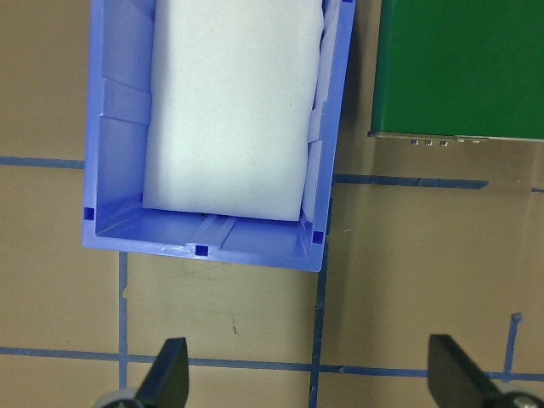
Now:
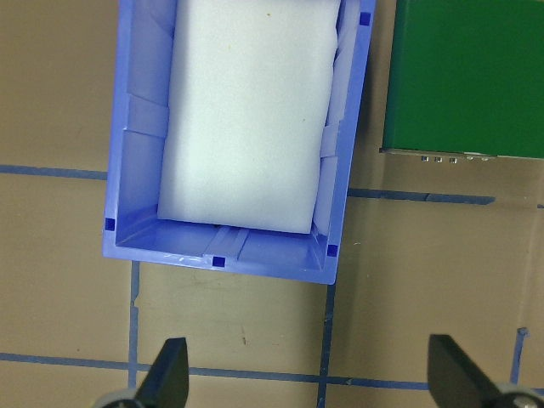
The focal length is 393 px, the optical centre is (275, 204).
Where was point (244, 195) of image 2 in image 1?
[230, 182]
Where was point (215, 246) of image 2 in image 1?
[199, 234]
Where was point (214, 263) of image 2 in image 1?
[197, 252]
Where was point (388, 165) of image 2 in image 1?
[377, 149]
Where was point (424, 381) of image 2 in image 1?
[419, 369]
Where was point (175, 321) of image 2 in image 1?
[164, 312]
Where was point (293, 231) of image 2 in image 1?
[281, 219]
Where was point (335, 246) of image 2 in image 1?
[320, 233]
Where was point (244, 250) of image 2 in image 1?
[229, 238]
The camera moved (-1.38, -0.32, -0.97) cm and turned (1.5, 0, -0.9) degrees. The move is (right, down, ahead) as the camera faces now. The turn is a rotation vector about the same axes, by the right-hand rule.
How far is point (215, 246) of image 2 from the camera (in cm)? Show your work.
In image 1: (199, 234)
Lens distortion: small
Corrected for the turn = (199, 234) rotated by (-1.5, 0, 0.9) degrees = (198, 243)
Shift in x = 198 - 215 = -17 px
Pixels from centre = 198 - 275 = -77 px
Depth = (focal length * move right - pixels from centre * move ahead) / shift = (393 * (-1.38) - (-77) * (-0.97)) / (-17) = (-542.34 - 74.69) / (-17) = -617.03 / (-17) = 36.3 cm
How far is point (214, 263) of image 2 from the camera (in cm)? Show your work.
In image 1: (197, 252)
Lens distortion: small
Corrected for the turn = (197, 252) rotated by (-1.5, 0, 0.9) degrees = (196, 261)
Shift in x = 196 - 214 = -18 px
Pixels from centre = 196 - 275 = -79 px
Depth = (focal length * move right - pixels from centre * move ahead) / shift = (393 * (-1.38) - (-79) * (-0.97)) / (-18) = (-542.34 - 76.63) / (-18) = -618.97 / (-18) = 34.4 cm
